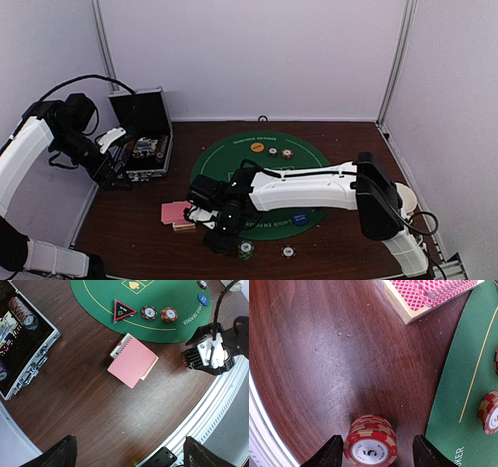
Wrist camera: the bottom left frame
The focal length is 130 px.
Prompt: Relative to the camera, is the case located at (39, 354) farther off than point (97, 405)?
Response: No

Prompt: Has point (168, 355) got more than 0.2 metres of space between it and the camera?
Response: Yes

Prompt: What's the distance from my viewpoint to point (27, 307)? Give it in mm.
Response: It's roughly 222 millimetres from the lens.

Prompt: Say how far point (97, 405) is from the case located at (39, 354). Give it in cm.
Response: That's roughly 17.2 centimetres.

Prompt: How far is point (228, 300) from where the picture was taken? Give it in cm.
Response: Depth: 38.7 centimetres.

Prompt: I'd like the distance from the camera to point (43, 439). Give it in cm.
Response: I'd estimate 25.8 centimetres.

